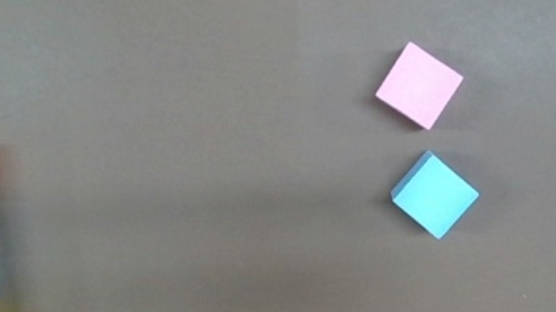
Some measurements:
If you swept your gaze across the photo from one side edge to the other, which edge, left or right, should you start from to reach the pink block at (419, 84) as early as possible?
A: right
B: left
A
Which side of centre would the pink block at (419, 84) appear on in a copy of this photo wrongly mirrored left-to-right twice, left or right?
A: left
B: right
B
